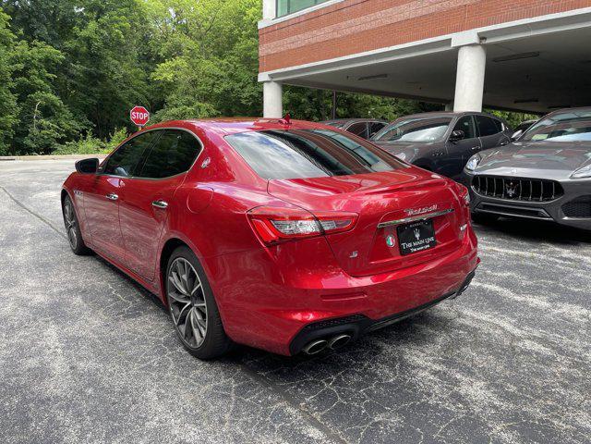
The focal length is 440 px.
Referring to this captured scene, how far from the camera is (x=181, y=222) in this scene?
2.83m

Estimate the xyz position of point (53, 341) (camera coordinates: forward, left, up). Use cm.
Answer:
(312, 170, -84)

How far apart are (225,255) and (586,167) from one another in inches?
187

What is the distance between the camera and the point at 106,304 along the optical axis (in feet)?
12.3

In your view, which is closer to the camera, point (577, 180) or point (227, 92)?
point (577, 180)

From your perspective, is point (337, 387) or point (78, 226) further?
point (78, 226)

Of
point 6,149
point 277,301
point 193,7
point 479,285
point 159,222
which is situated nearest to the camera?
point 277,301

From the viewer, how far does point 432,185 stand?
282 cm

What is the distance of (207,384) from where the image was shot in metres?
2.58

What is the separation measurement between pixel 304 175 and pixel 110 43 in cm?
3893

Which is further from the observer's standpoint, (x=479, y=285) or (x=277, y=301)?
(x=479, y=285)

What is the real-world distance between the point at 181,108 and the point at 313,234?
33.8 metres

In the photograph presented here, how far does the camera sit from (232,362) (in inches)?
111

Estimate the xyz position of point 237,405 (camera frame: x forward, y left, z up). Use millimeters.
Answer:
(2385, 310, -984)

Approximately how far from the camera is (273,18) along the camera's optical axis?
19578mm

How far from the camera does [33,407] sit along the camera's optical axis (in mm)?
2387

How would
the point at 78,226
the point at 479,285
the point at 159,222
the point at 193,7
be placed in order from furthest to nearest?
the point at 193,7
the point at 78,226
the point at 479,285
the point at 159,222

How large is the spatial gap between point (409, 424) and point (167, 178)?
223 cm

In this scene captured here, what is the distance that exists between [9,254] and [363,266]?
4799 millimetres

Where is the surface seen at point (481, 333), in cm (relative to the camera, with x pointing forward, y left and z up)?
(320, -134, -80)

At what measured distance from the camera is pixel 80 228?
4891mm

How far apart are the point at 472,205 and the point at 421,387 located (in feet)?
13.6

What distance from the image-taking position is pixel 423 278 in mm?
2604
